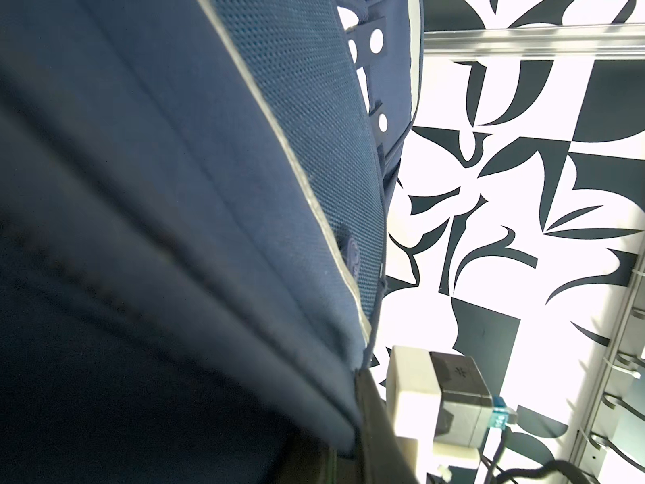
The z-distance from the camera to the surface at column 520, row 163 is 19.7 in.
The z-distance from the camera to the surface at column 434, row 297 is 23.8 in.
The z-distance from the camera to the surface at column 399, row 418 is 4.8 in.
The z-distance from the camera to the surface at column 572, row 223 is 18.5 in.
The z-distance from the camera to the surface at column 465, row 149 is 21.4 in.
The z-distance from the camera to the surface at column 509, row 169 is 20.1 in.
